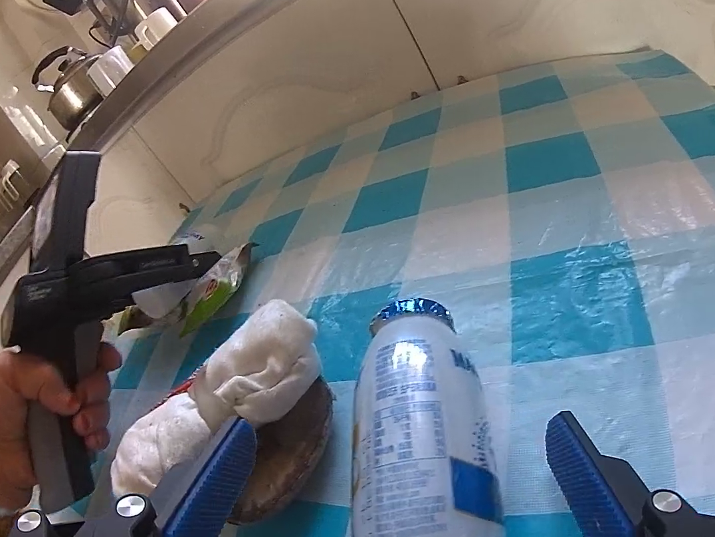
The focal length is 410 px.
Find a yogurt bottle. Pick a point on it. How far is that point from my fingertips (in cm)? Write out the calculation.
Where the fingertips would meet: at (408, 423), depth: about 12.9 cm
Yogurt bottle: at (426, 510), depth: about 8.9 cm
Forward = object depth - fingertip depth = 8.9 - 12.9 = -4.0 cm
Right of the fingertips: about 0.4 cm
Down from the fingertips: about 1.1 cm
Distance = sqrt(forward^2 + right^2 + down^2) = sqrt((-4.0)^2 + 0.4^2 + 1.1^2) = 4.2 cm
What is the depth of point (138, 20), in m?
0.599
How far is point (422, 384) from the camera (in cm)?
11.2
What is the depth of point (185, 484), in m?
0.076
